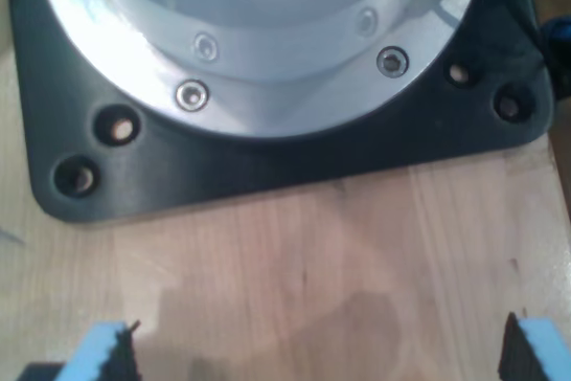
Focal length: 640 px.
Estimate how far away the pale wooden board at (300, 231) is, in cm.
18.1
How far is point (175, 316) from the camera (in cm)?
17.7
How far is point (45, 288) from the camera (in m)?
0.18
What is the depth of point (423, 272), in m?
0.18
